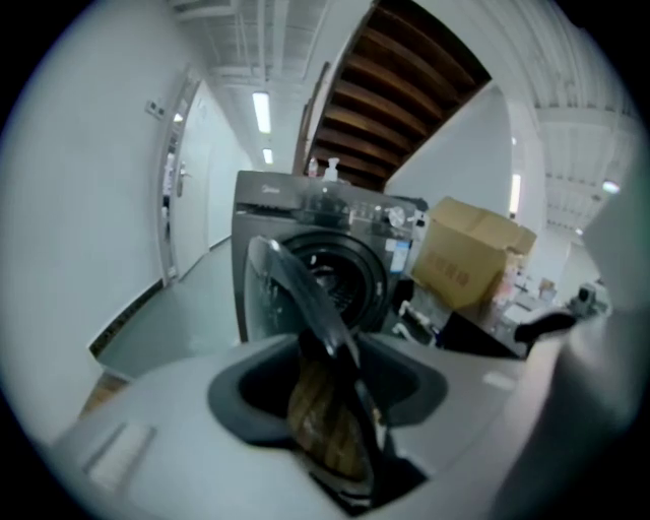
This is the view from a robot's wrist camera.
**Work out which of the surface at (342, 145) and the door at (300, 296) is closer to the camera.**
door at (300, 296)

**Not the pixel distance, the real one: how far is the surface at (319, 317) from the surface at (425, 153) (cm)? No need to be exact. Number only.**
227

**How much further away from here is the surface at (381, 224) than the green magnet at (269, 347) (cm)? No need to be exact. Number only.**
Not visible.

